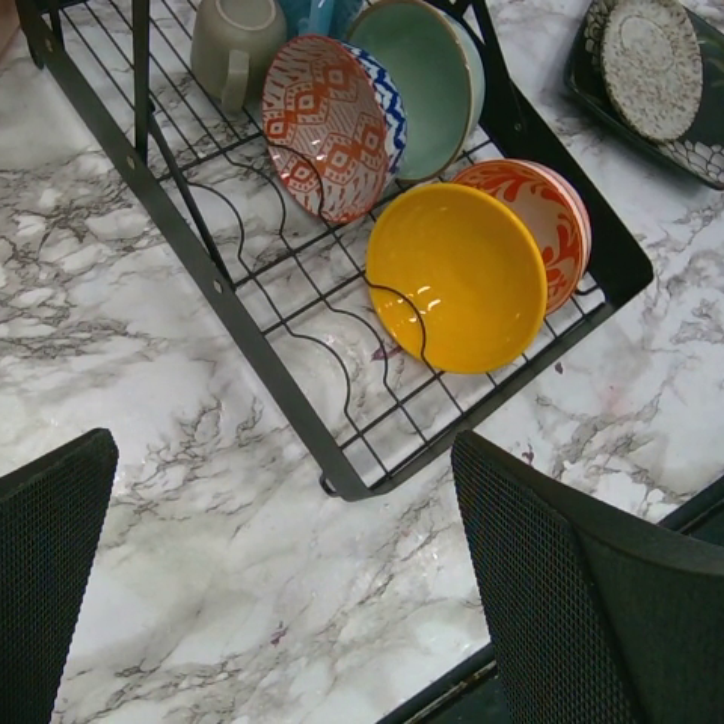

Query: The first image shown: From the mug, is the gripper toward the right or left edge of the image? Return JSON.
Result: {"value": "right"}
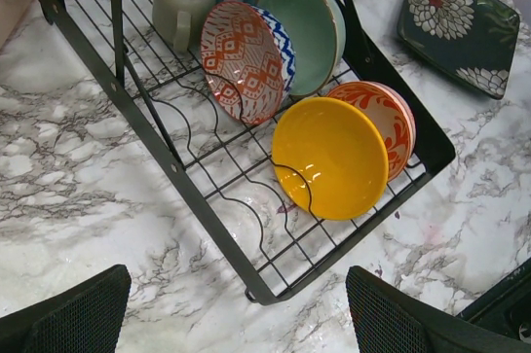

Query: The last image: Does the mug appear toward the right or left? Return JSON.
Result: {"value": "left"}
